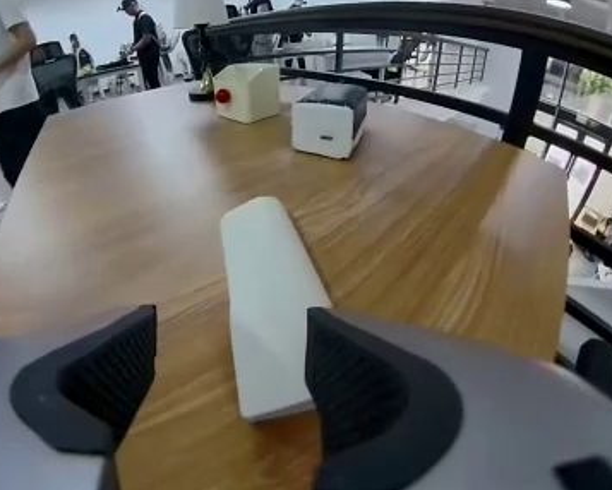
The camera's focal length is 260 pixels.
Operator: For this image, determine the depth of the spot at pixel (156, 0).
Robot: ~308.9 cm
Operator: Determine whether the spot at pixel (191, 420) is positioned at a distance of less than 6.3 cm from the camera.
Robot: No
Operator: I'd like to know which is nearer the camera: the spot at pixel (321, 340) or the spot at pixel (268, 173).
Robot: The spot at pixel (321, 340)
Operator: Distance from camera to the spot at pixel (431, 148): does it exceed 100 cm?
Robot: No
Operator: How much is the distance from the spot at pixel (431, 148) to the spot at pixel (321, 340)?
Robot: ~42.9 cm
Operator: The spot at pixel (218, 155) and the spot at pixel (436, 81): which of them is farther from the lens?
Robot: The spot at pixel (436, 81)
